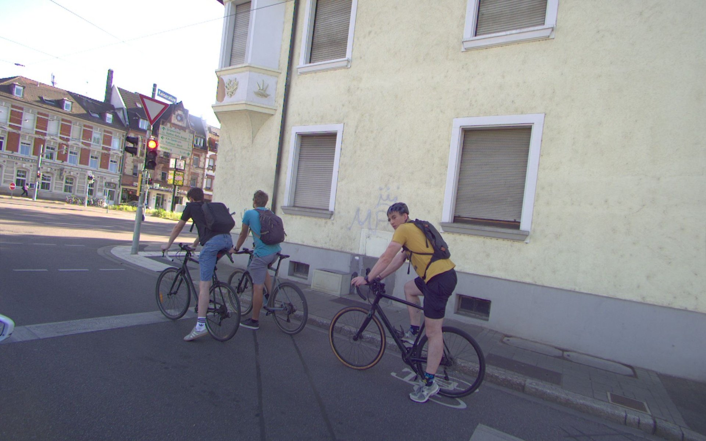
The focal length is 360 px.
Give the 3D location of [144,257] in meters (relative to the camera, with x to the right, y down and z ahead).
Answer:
(-5.74, 0.71, 9.90)

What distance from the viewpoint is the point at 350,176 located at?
26.1 feet

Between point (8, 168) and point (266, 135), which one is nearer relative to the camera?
point (266, 135)

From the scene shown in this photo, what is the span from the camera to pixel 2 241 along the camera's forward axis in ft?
30.7

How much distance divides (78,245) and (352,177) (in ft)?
28.6

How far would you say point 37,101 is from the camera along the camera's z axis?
151ft

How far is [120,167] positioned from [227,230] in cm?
6065

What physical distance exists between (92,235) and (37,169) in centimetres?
4011

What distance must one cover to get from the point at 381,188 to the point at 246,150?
14.2ft

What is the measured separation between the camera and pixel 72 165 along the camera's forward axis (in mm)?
49387

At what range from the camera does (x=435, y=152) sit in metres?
6.98

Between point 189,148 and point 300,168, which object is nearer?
point 300,168

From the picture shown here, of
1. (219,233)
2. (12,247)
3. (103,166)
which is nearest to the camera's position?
(219,233)

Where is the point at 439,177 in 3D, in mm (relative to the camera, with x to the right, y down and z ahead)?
(1608, -965, 6903)

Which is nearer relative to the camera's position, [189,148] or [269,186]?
[269,186]

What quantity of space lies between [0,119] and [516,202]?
59.0 metres

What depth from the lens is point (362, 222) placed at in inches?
306

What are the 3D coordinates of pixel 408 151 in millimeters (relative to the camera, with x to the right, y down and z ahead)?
(1074, -1518, 7270)

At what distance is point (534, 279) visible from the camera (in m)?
6.01

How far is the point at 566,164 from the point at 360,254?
4096 mm

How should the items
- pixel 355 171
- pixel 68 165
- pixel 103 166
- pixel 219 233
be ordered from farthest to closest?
1. pixel 103 166
2. pixel 68 165
3. pixel 355 171
4. pixel 219 233

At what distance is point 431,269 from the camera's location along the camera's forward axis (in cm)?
354

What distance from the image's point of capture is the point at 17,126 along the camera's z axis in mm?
44100
